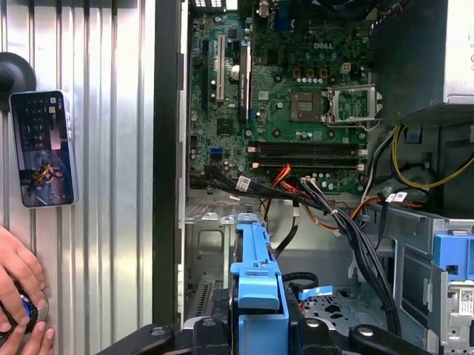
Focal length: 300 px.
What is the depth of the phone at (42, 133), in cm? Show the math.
Physical span ≈ 16.1 cm
Endpoints: (37, 92), (51, 206)
Span in pixels = √((51 - 37)² + (206 - 92)²) = 115 px
Distance = focal length · physical span / span in pixels = 300 · 16.1 / 115 = 42.0 cm
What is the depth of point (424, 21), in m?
0.295
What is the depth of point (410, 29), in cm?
31.8
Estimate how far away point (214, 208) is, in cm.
36.9
